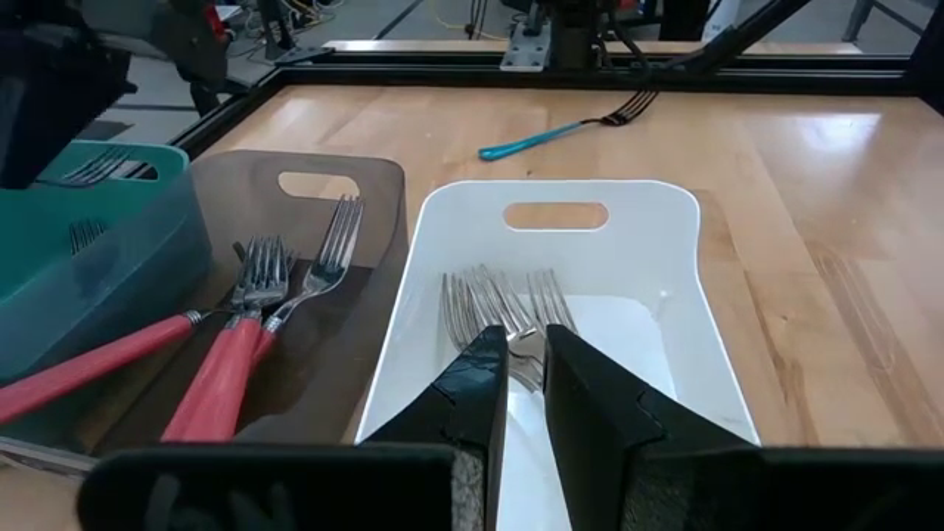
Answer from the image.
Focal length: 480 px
Operator: what in-plane offset gets the end effector aligned with the fork at pixel (99, 167) in the wrist cam view
Robot: left by 281 mm, up by 9 mm
Operator: I need to line up with the white bin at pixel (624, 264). How far sideways?
Robot: right by 78 mm
Operator: Fingertips: closer than 790 mm to the thin blue plastic handle? (Y/N)
Robot: Y
